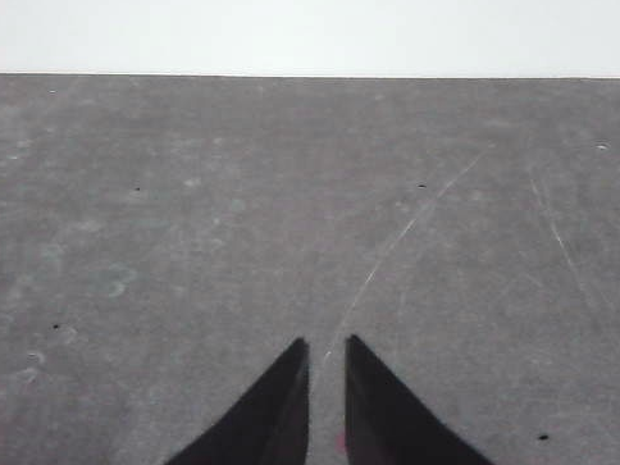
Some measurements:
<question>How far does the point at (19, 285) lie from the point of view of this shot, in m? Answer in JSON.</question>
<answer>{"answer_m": 0.348}</answer>
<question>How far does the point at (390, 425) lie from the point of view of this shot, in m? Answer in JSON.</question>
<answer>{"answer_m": 0.085}</answer>
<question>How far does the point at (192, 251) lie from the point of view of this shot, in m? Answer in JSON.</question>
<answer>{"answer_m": 0.380}</answer>
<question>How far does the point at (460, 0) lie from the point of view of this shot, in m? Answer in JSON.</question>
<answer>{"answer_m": 0.636}</answer>
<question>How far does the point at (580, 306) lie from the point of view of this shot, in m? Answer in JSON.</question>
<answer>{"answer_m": 0.341}</answer>
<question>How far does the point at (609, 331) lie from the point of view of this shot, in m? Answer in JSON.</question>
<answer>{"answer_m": 0.322}</answer>
